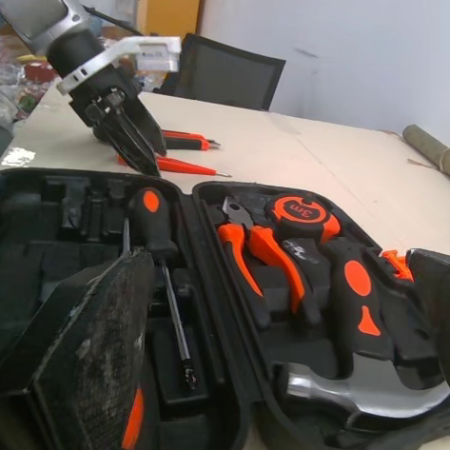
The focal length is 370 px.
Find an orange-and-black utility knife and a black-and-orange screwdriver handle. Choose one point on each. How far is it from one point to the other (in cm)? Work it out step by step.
Orange-and-black utility knife: at (299, 216), depth: about 31.6 cm
Black-and-orange screwdriver handle: at (231, 233), depth: about 27.5 cm
Difference in the image plane: about 5.6 cm
Depth difference = 31.6 - 27.5 = 4.1 cm
Straight-line distance = sqrt(difference in the image plane^2 + depth difference^2) = sqrt(5.6^2 + 4.1^2) = 6.9 cm
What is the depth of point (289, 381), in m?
0.176
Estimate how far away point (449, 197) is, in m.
0.555
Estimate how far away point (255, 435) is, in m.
0.163
